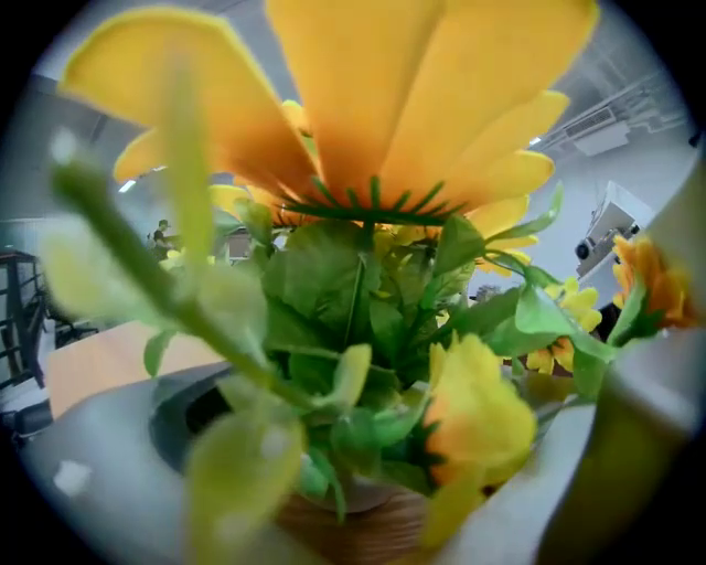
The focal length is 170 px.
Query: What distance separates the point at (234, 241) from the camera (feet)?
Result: 10.7 feet
